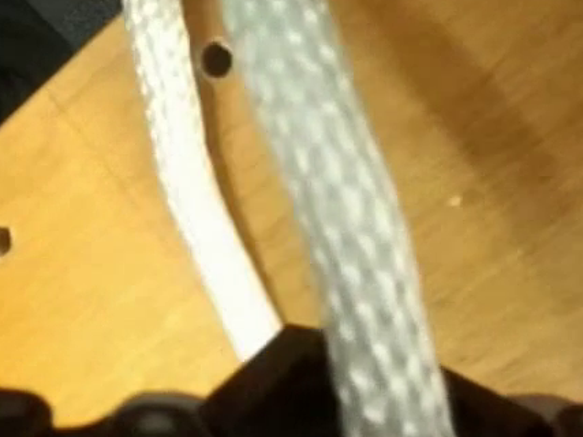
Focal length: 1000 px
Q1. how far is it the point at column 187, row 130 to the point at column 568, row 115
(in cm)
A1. 8.7 cm.

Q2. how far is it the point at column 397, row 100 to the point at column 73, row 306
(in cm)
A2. 10.4 cm.

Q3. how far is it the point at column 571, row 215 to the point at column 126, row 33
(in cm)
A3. 11.6 cm.

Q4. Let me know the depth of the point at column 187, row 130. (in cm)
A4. 24.7 cm.

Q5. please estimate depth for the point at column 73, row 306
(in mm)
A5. 272 mm.

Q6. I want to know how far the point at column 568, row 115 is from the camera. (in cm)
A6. 23.7 cm.

